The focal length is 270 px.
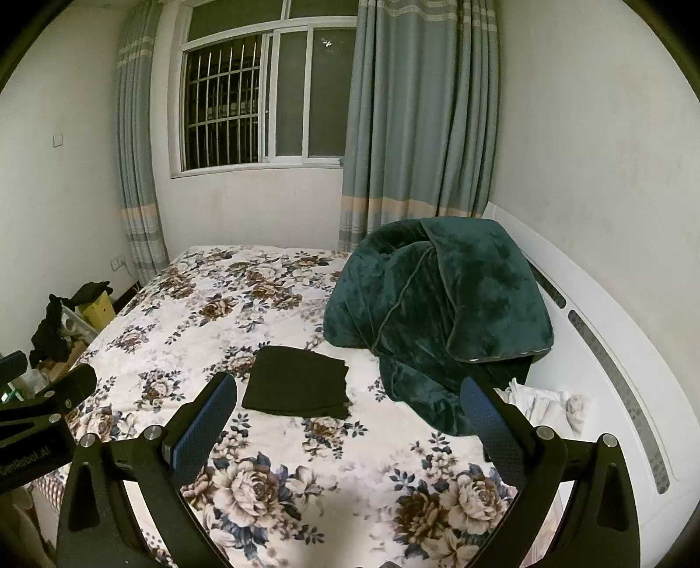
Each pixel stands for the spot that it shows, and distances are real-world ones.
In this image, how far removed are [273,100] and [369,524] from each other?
85.49 inches

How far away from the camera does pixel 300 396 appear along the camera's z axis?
0.81 meters

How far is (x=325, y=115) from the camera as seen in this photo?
4.719 feet

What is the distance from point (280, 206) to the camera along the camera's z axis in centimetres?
166.1

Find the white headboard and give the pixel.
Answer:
[613,372]

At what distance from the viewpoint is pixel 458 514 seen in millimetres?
501

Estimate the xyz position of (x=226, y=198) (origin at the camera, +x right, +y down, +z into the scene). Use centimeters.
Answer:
(-85.3, -67.4, 162.8)

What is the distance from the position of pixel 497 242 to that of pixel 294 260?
3.445 feet

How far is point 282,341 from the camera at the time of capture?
0.99 meters

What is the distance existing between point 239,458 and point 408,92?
5.953ft

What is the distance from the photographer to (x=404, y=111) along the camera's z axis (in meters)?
1.25

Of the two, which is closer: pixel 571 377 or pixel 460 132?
pixel 571 377

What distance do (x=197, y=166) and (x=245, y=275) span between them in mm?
1117

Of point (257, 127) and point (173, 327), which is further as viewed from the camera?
point (257, 127)

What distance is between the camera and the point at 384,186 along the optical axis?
60.46 inches

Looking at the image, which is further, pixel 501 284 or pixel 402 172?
pixel 402 172

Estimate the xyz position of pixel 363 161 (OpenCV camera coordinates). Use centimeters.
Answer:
(7.9, -77.7, 142.2)

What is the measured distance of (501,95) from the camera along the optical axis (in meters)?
1.07
